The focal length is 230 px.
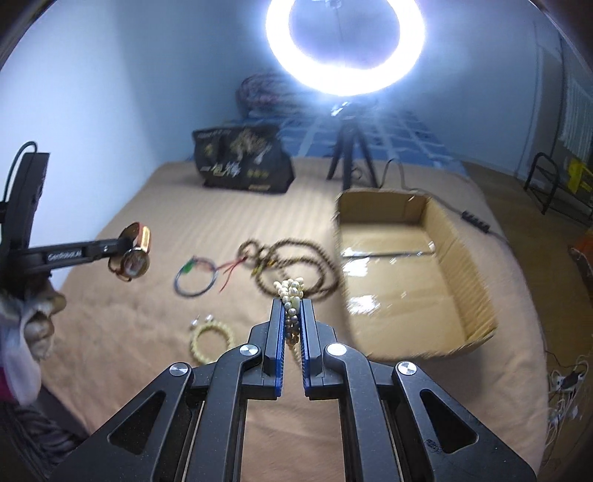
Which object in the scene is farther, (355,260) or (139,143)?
(139,143)

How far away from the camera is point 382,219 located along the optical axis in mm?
370

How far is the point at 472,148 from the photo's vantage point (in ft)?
4.068

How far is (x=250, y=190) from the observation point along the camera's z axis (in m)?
0.498

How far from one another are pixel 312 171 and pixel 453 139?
151.0 centimetres

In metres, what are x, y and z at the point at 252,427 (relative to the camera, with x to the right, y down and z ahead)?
(-0.042, 0.188, 0.179)

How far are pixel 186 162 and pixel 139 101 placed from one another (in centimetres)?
27.9

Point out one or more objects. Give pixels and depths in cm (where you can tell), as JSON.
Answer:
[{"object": "yellow bead bracelet", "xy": [211, 339]}, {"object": "white pearl necklace", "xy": [291, 293]}, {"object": "watch", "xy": [135, 257], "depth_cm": 17.7}, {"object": "green charm", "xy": [189, 267], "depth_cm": 34.6}, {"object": "open cardboard box", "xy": [411, 259], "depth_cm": 30.9}]

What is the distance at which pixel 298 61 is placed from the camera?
297 mm

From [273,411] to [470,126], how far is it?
77.31 inches

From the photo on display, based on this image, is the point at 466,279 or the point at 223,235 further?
the point at 223,235

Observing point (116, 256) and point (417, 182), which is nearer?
point (116, 256)

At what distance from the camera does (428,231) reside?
1.091ft

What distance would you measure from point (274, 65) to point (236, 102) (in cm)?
28.7

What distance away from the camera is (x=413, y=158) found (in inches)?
23.74

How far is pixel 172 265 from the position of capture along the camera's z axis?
35.1 cm

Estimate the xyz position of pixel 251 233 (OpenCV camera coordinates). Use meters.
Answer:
(-0.071, -0.023, 0.392)

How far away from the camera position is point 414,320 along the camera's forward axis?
0.789ft
